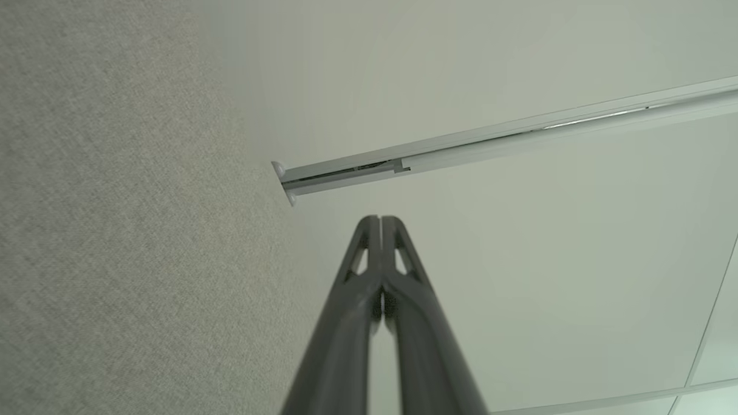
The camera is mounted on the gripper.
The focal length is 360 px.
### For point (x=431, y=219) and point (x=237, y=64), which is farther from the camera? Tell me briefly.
My answer is point (x=431, y=219).

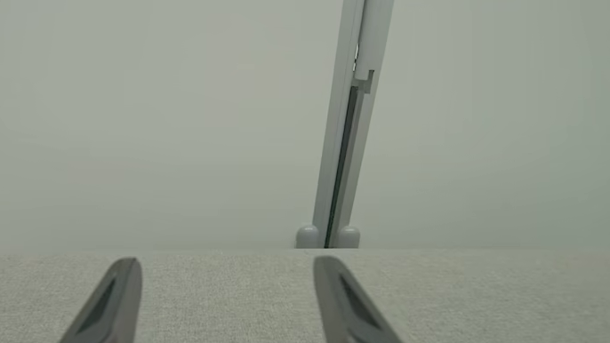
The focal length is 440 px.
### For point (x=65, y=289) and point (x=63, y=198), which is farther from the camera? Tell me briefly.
My answer is point (x=63, y=198).

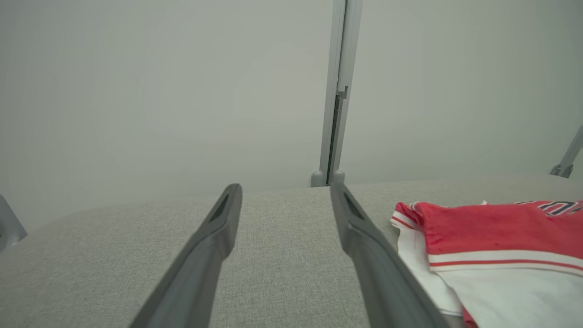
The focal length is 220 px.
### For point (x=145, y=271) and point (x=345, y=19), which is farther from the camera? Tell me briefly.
My answer is point (x=345, y=19).

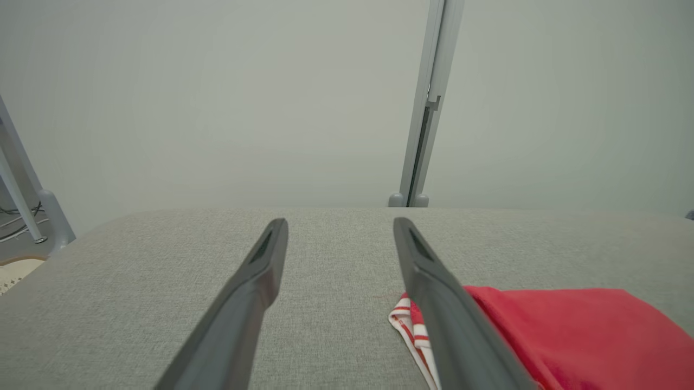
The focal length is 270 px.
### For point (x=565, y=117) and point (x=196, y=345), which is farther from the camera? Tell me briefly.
My answer is point (x=565, y=117).

